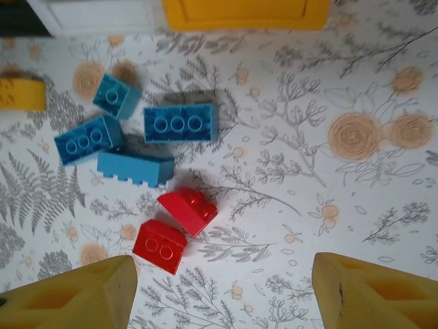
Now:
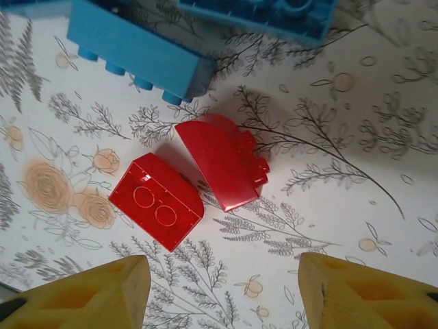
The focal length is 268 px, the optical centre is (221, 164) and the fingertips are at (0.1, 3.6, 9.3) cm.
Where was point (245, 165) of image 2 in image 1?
[197, 209]
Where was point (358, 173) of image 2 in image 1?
[265, 196]
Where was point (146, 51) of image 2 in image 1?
[135, 166]
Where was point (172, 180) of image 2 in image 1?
[166, 230]
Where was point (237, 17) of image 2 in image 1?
[172, 140]
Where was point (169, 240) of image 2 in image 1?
[171, 268]
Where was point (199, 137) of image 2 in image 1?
[170, 201]
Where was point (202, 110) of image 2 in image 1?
[174, 186]
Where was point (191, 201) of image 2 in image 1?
[177, 239]
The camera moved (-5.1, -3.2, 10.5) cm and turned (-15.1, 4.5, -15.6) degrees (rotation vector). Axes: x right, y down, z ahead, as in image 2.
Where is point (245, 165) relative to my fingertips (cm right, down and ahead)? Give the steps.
Match in image 1: (197, 209)
Lens distortion: small
Corrected for the turn = (197, 209) rotated by (15.1, -4.5, 15.6) degrees = (174, 128)
Disparity in x = 174 − 245 = -71 px
Pixels from centre = 174 − 221 = -47 px
Depth = (focal length × move right − pixels from centre × move ahead) ÷ disparity = (268 × (-5.1) − (-47) × 10.5) ÷ (-71) = (-1366.8 − (-493.5)) ÷ (-71) = -873.3 ÷ (-71) = 12.3 cm
Right of the camera = (x − centre x) × depth ÷ focal length = (245 − 221) × 12.3 ÷ 268 = 1.1 cm
Down from the camera = (y − centre y) × depth ÷ focal length = (165 − 164) × 12.3 ÷ 268 = 0.0 cm
From the fingertips = (right, down, depth) − fingertips = (1.1, 0.0, 12.3) − (0.1, 3.6, 9.3) = (1.0, -3.6, 3.0) cm
Between the fingers? no
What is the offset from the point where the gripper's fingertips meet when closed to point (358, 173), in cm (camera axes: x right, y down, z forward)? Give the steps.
Match in image 1: (265, 196)
Lens distortion: small
Corrected for the turn = (265, 196) rotated by (15.1, -4.5, 15.6) degrees = (243, 134)
Disparity in x = 243 − 358 = -115 px
Pixels from centre = 243 − 221 = 22 px
Depth = (focal length × move right − pixels from centre × move ahead) ÷ disparity = (268 × (-5.1) − 22 × 10.5) ÷ (-115) = (-1366.8 − 231) ÷ (-115) = -1597.8 ÷ (-115) = 13.9 cm
Right of the camera = (x − centre x) × depth ÷ focal length = (358 − 221) × 13.9 ÷ 268 = 7.1 cm
Down from the camera = (y − centre y) × depth ÷ focal length = (173 − 164) × 13.9 ÷ 268 = 0.5 cm
From the fingertips = (right, down, depth) − fingertips = (7.1, 0.5, 13.9) − (0.1, 3.6, 9.3) = (7.0, -3.1, 4.6) cm
Between the fingers? no
